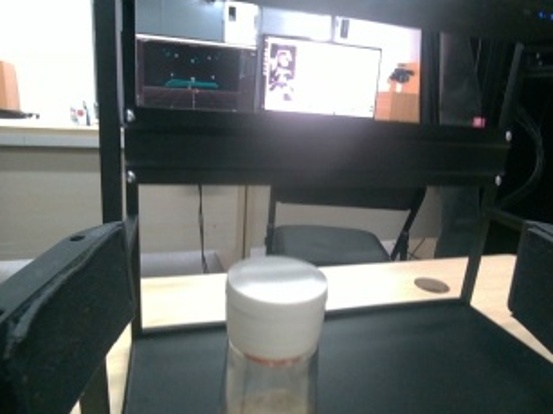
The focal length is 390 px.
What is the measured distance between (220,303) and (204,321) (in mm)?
52

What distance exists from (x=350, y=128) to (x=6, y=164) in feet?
5.277

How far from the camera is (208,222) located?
1.861 m

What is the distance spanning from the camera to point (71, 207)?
1644mm

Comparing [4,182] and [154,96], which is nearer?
[4,182]

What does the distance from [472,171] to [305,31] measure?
336.9cm

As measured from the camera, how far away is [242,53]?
2.218 m

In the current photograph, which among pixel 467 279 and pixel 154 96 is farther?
pixel 154 96

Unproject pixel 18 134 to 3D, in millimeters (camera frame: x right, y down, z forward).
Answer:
(-991, -281, 1511)

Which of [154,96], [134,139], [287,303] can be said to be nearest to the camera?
[287,303]

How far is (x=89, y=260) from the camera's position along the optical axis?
7.7 centimetres

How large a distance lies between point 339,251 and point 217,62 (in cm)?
135.1

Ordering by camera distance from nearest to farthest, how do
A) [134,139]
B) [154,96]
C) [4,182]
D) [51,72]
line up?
[134,139]
[4,182]
[154,96]
[51,72]

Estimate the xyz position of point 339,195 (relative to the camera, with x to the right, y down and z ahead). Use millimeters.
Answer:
(214, -39, 1324)

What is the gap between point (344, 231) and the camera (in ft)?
5.445

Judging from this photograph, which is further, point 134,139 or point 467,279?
point 467,279

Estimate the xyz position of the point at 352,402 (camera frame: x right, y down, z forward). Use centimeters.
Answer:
(6.7, 17.3, 34.2)

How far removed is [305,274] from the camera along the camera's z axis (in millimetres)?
234

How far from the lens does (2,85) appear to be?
2.439 metres

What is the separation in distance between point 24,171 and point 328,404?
1639mm

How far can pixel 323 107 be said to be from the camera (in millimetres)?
2269

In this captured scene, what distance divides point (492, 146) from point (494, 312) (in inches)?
9.79

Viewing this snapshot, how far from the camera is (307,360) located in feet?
0.807
